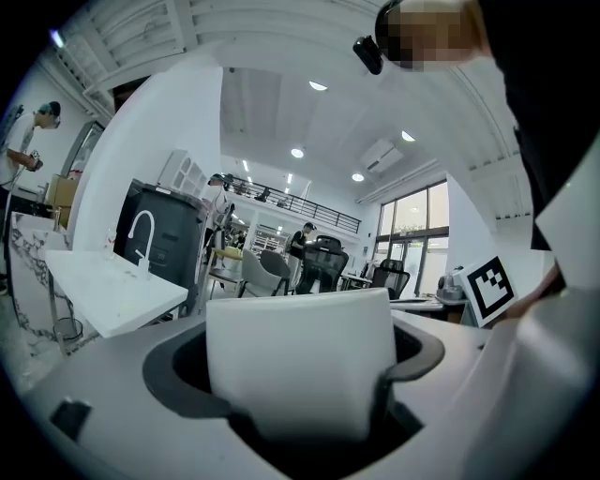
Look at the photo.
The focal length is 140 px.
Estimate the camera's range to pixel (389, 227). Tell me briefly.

Its depth is about 5.35 metres.

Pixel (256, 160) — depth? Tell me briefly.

6.28 metres, roughly.

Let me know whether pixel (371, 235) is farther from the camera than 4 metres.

yes

